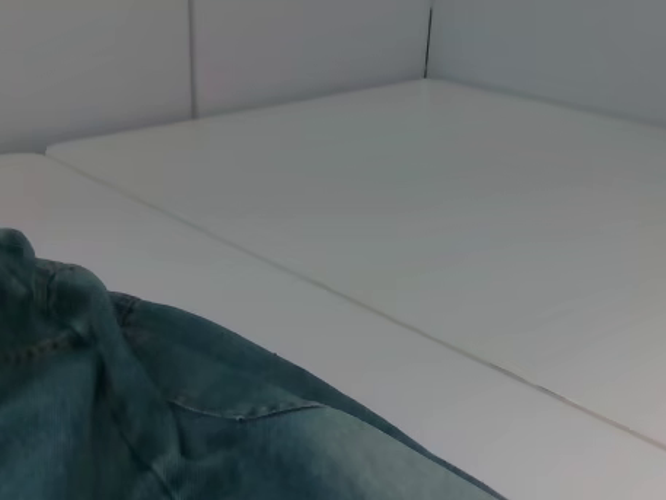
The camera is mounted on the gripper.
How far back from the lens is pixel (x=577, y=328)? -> ~21.4 inches
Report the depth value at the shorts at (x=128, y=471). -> ~14.3 inches
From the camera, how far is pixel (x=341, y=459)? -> ~13.8 inches
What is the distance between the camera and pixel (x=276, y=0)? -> ~40.3 inches
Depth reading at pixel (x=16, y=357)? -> ~15.8 inches
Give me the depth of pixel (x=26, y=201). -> ~28.8 inches
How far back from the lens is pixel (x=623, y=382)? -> ~19.0 inches
